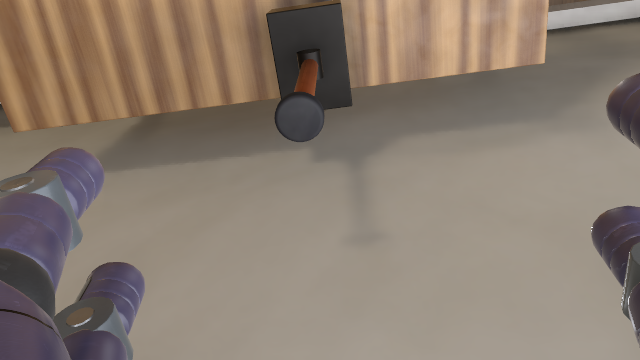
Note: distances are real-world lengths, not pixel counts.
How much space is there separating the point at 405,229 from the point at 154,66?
453mm

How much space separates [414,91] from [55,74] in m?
0.680

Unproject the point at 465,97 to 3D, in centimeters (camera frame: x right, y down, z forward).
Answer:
(28.9, -16.4, 92.2)

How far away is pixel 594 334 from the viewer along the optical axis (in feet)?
1.153

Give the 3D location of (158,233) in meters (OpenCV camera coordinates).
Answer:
(-0.205, 0.068, 0.590)

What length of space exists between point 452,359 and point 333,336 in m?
0.096

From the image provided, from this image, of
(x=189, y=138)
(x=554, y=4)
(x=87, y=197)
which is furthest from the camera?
(x=554, y=4)

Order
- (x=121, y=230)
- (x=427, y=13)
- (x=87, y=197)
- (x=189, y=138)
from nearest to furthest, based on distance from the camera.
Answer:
(x=87, y=197) < (x=121, y=230) < (x=427, y=13) < (x=189, y=138)

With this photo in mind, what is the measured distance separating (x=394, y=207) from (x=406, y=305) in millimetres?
177

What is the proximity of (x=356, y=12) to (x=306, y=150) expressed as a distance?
23.5cm

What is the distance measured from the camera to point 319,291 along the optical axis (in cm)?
44.2

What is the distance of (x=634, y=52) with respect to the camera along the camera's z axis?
104.9cm

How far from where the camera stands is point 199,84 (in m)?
0.714

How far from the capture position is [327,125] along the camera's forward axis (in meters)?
0.884

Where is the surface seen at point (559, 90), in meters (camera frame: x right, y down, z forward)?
(0.454, -0.170, 0.881)

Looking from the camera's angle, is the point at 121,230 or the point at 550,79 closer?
the point at 121,230

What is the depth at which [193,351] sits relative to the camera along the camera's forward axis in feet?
1.292

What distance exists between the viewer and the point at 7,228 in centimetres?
9.6

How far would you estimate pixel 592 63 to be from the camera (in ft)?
3.331

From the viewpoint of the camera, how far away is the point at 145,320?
43.9cm

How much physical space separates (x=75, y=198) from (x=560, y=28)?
1.574 m

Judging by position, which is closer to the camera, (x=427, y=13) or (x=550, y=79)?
(x=427, y=13)
